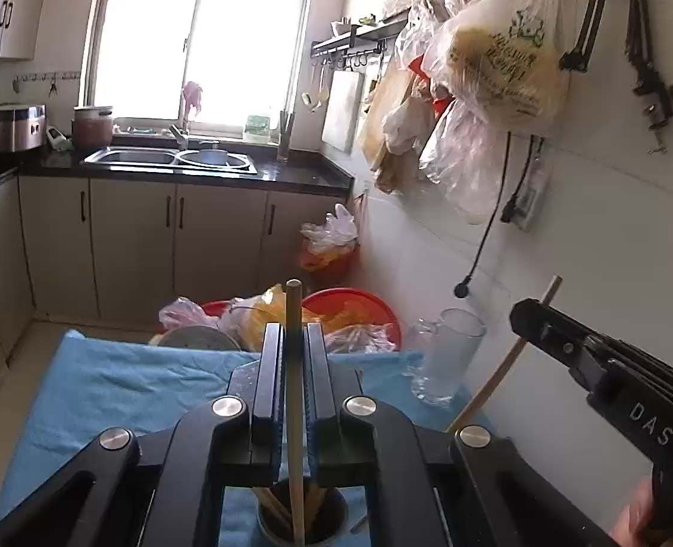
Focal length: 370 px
range to the blue cloth @ column 107, row 391: 43.2 cm
the red basin @ column 357, row 310 depth value: 106.0 cm
measured depth of the surface at column 559, row 109: 51.1 cm
lens-to-surface at column 172, row 8 distance: 141.1 cm
estimated 3D distance, the dark holder cup @ column 329, row 519 to the red basin @ column 357, row 310: 78.0 cm
